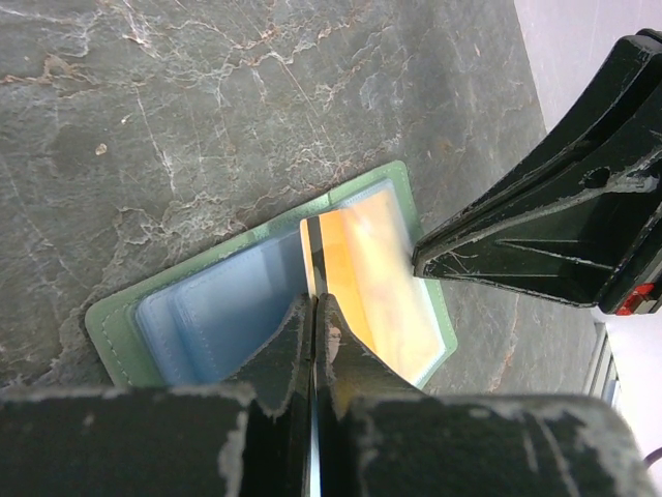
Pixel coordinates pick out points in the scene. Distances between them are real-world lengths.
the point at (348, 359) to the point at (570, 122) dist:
15 centimetres
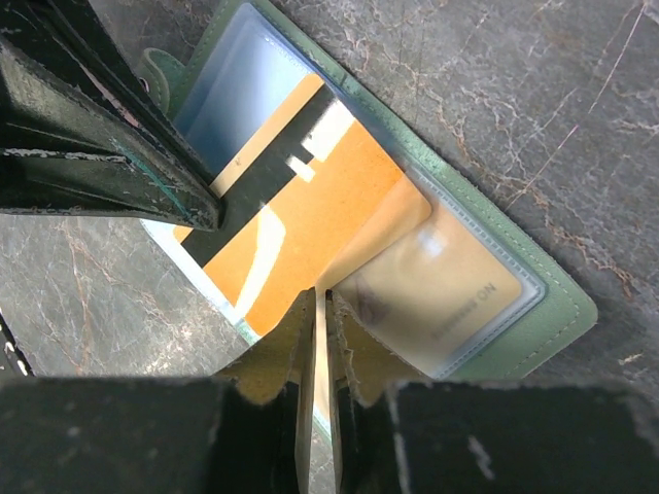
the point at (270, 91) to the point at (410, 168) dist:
6 centimetres
